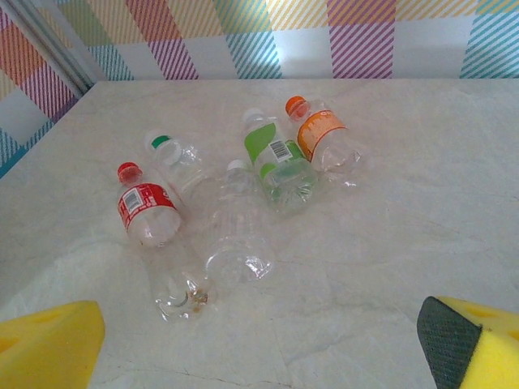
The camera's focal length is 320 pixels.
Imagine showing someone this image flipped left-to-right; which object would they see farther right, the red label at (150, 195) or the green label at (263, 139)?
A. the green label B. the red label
B

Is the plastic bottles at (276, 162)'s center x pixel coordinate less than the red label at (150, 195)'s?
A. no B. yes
A

